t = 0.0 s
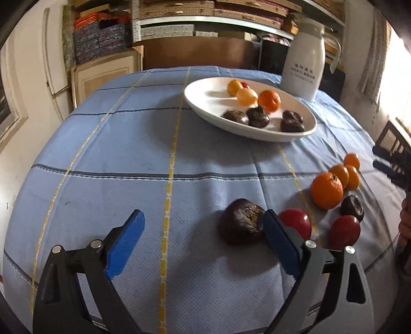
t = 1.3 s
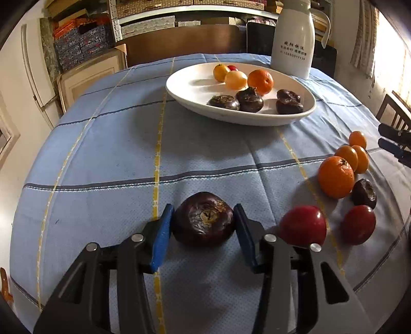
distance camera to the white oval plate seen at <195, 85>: 27.4 cm.
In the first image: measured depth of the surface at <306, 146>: 22.9 cm.
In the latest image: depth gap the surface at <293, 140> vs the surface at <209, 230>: 8.5 cm.
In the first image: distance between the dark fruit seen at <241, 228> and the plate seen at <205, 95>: 28.0 cm.
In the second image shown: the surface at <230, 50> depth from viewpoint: 92.5 cm.
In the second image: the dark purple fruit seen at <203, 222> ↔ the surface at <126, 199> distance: 8.4 cm.
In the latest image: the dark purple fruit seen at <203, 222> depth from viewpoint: 10.1 cm.
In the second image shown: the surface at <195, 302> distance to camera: 8.3 cm.
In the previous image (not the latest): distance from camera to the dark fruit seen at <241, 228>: 11.7 cm.
